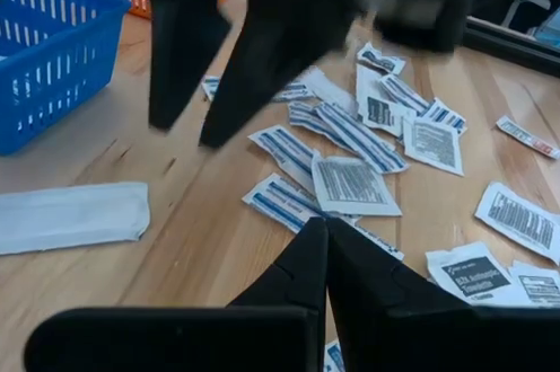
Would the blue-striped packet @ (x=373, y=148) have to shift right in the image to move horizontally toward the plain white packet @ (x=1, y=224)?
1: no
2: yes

1

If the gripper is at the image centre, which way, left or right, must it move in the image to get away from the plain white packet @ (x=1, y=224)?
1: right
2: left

1

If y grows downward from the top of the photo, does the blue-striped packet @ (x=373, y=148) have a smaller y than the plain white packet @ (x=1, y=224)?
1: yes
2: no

1

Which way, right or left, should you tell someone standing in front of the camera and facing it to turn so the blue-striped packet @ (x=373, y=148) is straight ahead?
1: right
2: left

2

